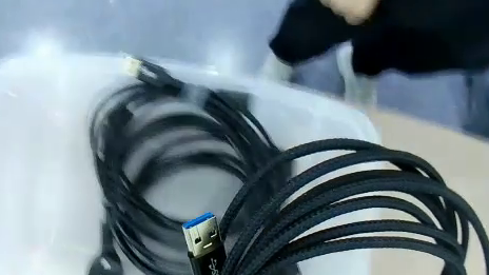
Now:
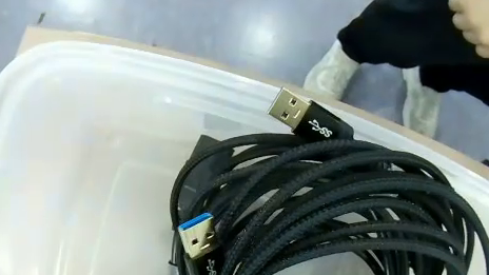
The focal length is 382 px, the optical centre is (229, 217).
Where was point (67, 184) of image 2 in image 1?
[35, 158]
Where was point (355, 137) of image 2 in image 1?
[176, 78]
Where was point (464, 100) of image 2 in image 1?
[402, 84]
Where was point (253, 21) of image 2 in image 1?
[197, 47]
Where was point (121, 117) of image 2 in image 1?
[65, 109]
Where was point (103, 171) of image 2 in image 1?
[58, 146]
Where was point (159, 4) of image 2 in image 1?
[114, 44]
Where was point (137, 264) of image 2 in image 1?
[85, 206]
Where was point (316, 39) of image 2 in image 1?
[256, 53]
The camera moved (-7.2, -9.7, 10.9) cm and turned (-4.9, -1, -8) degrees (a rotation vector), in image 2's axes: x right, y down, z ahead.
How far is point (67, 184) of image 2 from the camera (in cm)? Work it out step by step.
In image 1: (35, 158)
Lens distortion: too large to triangulate
Depth by eye ~ 24.6 cm
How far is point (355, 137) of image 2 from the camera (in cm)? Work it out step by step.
In image 1: (176, 78)
Lens distortion: too large to triangulate
Depth by eye ~ 15.2 cm
